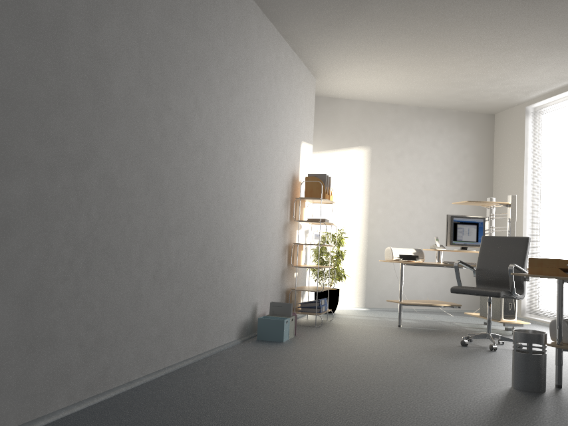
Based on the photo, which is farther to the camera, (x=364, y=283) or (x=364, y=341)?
(x=364, y=283)

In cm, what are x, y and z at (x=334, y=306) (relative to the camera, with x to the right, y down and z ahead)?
(66, 121, 764)

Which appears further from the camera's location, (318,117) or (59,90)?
(318,117)

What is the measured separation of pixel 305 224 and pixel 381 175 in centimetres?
180

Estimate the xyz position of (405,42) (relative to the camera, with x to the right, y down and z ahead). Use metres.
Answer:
(1.25, -1.75, 6.01)

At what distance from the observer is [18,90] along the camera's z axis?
2.48 metres

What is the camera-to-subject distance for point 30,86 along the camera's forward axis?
2553mm

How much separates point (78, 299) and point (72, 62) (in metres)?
1.15

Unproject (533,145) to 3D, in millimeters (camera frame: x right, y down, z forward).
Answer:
(3416, -930, 7968)

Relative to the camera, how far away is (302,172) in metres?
7.03

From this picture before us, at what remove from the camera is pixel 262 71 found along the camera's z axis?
215 inches

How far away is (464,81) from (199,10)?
420cm

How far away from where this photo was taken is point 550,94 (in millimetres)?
7517

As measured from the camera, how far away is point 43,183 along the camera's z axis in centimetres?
266

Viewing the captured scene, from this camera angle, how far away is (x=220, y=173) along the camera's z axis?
460 centimetres

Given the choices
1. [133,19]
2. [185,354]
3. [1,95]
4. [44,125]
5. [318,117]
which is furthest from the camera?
[318,117]

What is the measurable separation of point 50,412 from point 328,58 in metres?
4.97

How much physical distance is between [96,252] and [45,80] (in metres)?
0.90

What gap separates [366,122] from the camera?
8451 mm

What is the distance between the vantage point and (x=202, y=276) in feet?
14.2

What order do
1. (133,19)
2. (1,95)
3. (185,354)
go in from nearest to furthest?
(1,95) → (133,19) → (185,354)

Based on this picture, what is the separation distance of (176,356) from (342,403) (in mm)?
1276
